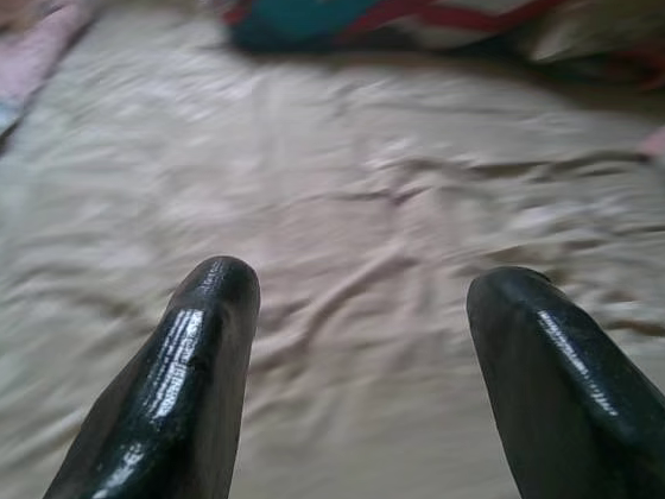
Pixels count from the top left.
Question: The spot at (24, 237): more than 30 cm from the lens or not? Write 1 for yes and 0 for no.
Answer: 1

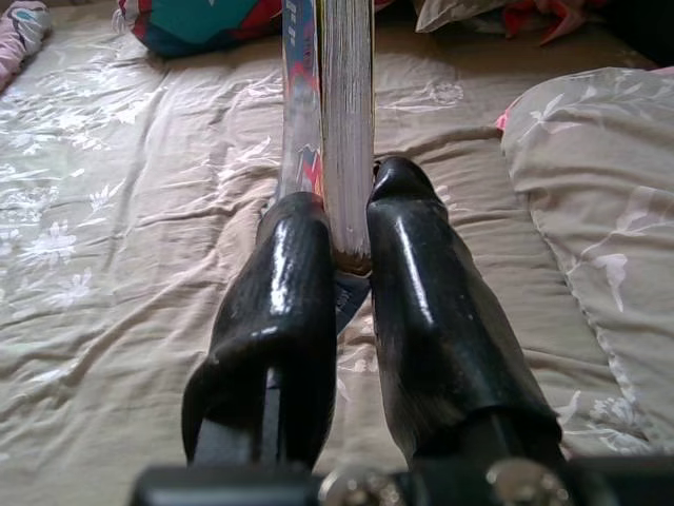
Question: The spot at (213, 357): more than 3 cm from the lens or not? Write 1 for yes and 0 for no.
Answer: 1

